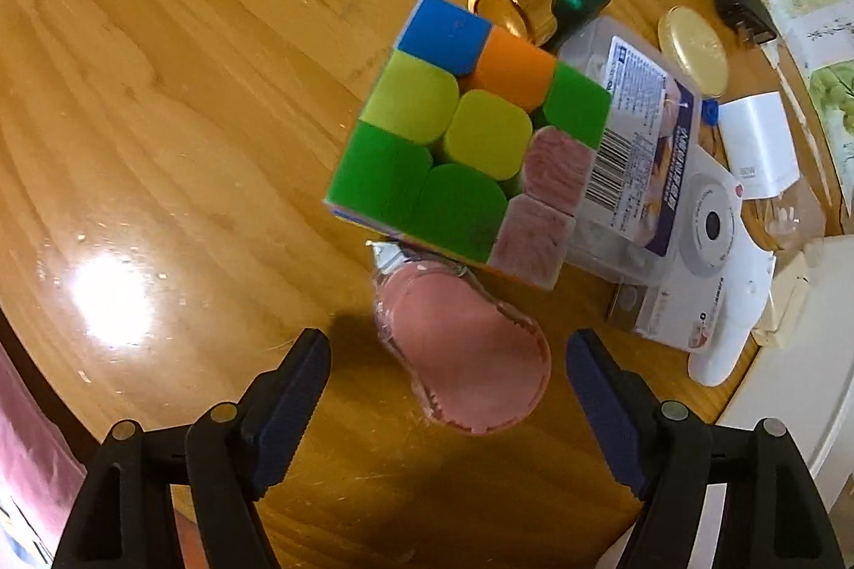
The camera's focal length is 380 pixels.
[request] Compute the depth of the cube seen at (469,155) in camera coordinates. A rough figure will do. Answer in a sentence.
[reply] The depth of the cube seen at (469,155) is 3 inches.
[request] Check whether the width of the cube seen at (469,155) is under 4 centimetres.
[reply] yes
